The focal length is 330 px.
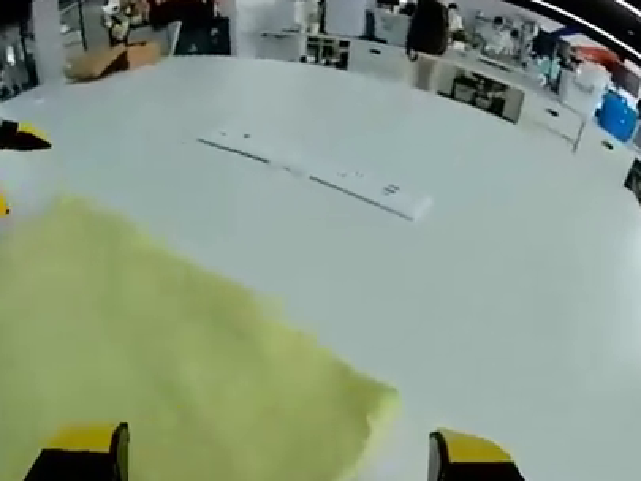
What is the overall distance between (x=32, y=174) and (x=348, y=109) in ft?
1.735

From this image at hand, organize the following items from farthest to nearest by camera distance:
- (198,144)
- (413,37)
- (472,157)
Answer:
1. (413,37)
2. (472,157)
3. (198,144)

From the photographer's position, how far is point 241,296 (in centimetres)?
21.2

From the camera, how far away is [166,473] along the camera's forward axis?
11.8 cm

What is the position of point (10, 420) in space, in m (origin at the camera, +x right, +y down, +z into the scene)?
(-0.186, 0.106, 0.114)

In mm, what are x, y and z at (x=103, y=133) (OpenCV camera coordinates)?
(-351, -190, 452)

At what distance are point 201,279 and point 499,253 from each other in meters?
0.265

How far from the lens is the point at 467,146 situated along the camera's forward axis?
504 mm

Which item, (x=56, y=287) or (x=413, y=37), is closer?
(x=56, y=287)

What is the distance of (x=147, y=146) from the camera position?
0.405m

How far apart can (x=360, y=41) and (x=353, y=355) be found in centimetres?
219.2

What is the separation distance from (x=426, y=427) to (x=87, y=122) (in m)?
0.702

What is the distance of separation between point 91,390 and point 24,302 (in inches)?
4.45

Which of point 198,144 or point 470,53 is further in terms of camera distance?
point 470,53

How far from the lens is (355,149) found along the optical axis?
0.427 meters

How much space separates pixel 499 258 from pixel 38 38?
5.867 meters

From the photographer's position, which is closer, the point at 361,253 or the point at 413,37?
the point at 361,253

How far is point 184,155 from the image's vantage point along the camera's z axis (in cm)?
38.1

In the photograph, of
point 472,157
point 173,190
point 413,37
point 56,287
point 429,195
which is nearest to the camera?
point 56,287

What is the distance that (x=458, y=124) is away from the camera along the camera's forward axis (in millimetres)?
597

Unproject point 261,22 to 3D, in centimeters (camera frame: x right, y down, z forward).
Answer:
(-40.7, -180.9, 230.6)

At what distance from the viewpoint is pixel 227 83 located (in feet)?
2.288

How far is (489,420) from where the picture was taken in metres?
0.163
